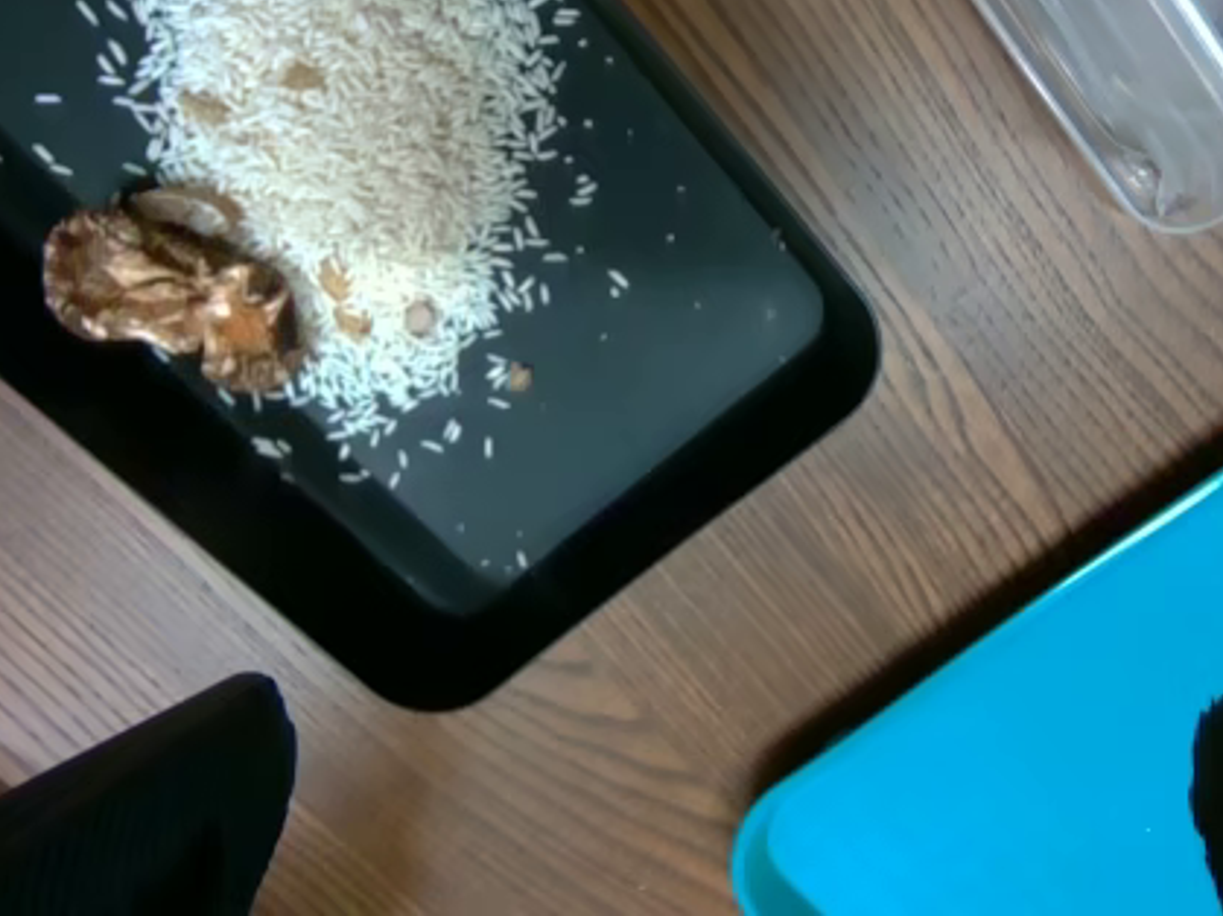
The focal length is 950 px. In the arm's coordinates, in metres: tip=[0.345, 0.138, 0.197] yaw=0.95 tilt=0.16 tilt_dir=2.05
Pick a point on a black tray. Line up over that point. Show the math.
Black tray: pixel (701, 374)
Spot straight below the gripper: (699, 299)
Error right in the picture ≈ 0.000 m
Error up in the picture ≈ -0.024 m
Picture right, in the arm's axes = (cos(yaw), sin(yaw)) = (cos(0.95), sin(0.95)) = (0.582, 0.813)
Picture up, in the arm's axes = (-sin(yaw), cos(yaw)) = (-0.813, 0.582)
Move = error right * picture right + error up * picture up = 0.000 * (0.582, 0.813) + (-0.024) * (-0.813, 0.582) = (0.020, -0.014) m
Goal = tip + move = (0.345, 0.138) + (0.020, -0.014) = (0.365, 0.124) m
Distance to move = sqrt(0.020^2 + (-0.014)^2) = 0.024 m
Lined up before moving (within 0.02 m)? 0.024 >= 0.02, so no
